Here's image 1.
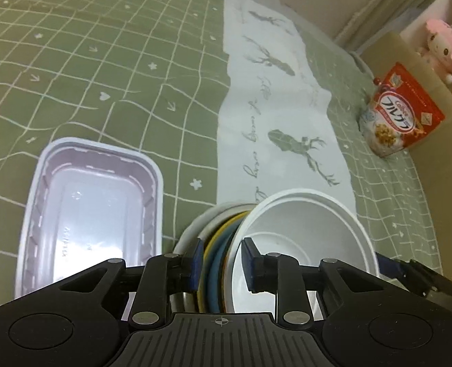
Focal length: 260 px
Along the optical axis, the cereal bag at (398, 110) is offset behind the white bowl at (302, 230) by 15.1 inches.
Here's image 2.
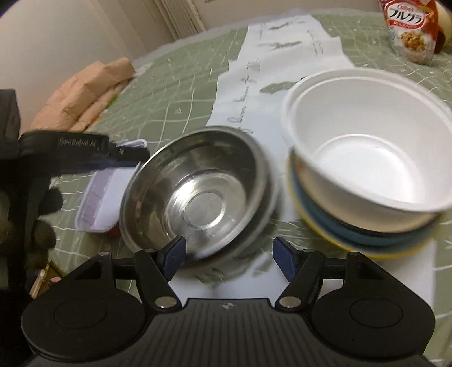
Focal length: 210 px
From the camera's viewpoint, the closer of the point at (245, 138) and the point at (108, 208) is the point at (245, 138).
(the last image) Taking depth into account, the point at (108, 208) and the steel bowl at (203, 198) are 7.3 inches apart.
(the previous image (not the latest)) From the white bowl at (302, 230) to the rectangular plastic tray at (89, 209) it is 7.7 inches.
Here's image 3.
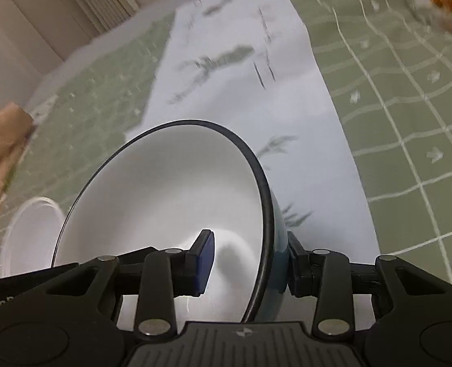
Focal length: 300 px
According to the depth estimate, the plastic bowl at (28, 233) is 12.8 inches from the camera.
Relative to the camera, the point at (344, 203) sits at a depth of 9.4 inches.
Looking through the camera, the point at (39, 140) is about 30.4 inches away.
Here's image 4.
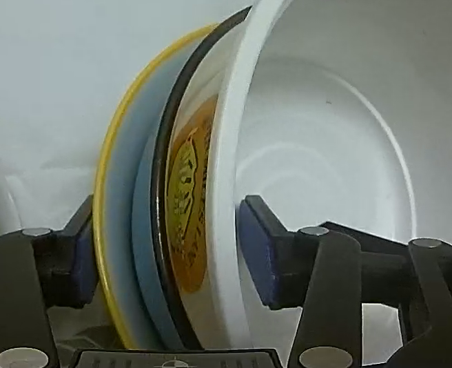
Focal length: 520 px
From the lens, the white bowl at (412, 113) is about 7.4 inches away.
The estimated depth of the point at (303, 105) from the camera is 7.1 inches.
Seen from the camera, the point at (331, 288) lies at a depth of 3.4 inches.
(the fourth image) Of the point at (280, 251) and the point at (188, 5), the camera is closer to the point at (280, 251).
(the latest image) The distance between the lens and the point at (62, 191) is 7.4 inches.
